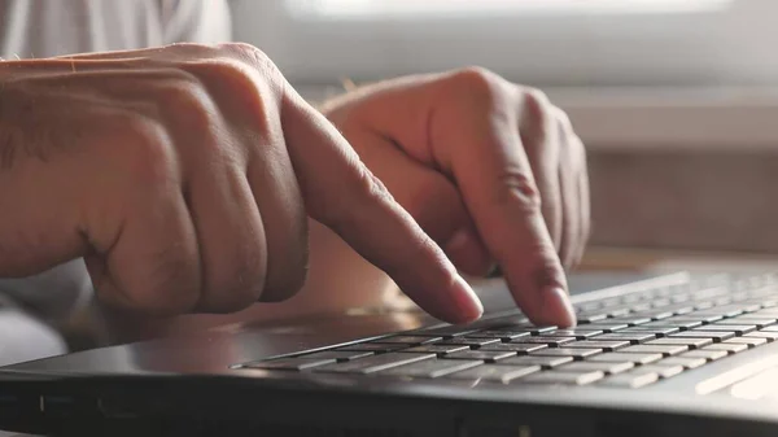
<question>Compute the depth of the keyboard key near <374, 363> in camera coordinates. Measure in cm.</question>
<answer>roughly 49.0 centimeters</answer>
